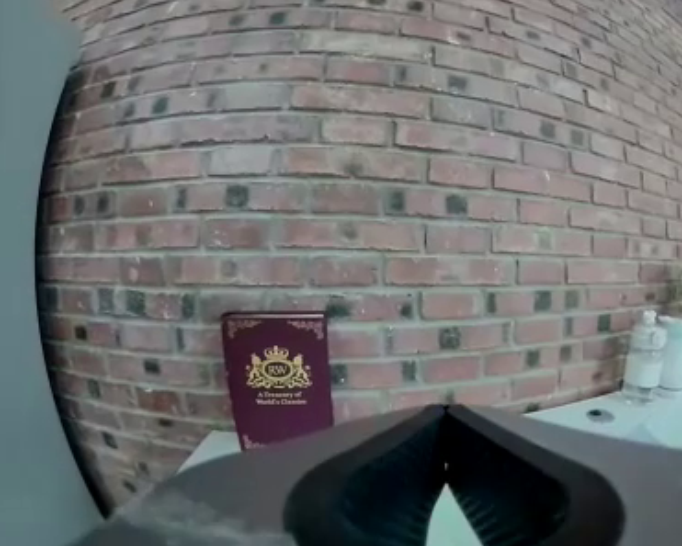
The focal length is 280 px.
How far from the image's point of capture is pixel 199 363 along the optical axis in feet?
1.58

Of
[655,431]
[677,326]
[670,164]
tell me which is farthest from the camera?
[670,164]

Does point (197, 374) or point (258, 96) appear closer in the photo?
point (258, 96)

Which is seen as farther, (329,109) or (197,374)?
(197,374)

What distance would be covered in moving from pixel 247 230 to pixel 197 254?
0.10m

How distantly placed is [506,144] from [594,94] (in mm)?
305

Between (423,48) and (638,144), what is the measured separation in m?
0.57

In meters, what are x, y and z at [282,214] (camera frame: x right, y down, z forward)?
(-0.096, -0.092, 0.456)

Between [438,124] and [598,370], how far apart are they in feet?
2.06

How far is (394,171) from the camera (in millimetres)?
432

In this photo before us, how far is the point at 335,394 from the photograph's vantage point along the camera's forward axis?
463 mm

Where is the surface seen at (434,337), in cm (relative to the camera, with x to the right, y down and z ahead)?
(15.3, 11.1, 44.3)

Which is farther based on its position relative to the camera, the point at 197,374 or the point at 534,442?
the point at 197,374

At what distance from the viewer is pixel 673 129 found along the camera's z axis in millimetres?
342

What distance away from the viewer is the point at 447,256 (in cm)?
43.4

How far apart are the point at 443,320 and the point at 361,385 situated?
0.18 metres

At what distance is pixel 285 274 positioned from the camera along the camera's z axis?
0.46 meters

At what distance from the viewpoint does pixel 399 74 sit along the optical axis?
0.42m

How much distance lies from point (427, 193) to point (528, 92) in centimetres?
31.1

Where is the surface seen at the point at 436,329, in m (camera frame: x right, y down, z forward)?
(0.156, 0.098, 0.442)

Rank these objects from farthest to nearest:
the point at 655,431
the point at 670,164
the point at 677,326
the point at 670,164 → the point at 677,326 → the point at 655,431

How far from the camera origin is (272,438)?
42.2 cm

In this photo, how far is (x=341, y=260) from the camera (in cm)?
44.9
